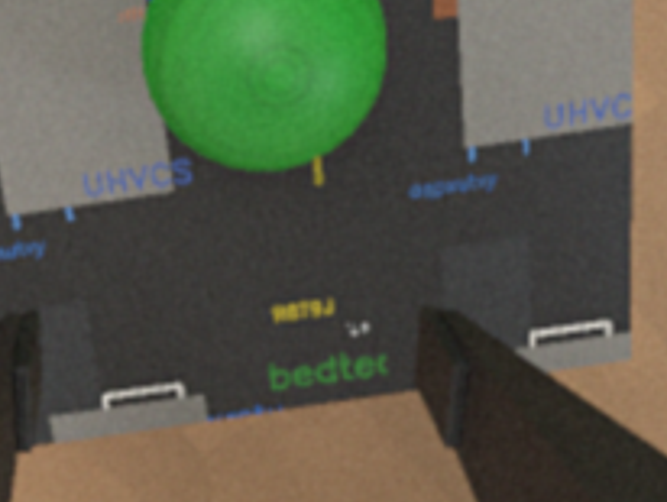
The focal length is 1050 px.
Operator: What's the distance to the ball at [263, 46] from the camera position?
Robot: around 16.2 centimeters
Operator: Distance from camera: which is greater, the spot at pixel [53, 118] or the spot at pixel [361, 458]?
Robot: the spot at pixel [361, 458]
Operator: camera to the spot at pixel [270, 328] distance pls
Robot: around 22.9 centimeters
Operator: Quick one: depth of the spot at pixel [513, 238]?
Robot: around 23.1 centimeters
Operator: How far is the ball at [263, 46] to the spot at pixel [270, 328]?
Robot: around 8.3 centimeters
Operator: Determine the distance from the spot at pixel [513, 238] to the spot at pixel [361, 458].
Robot: around 7.6 centimeters
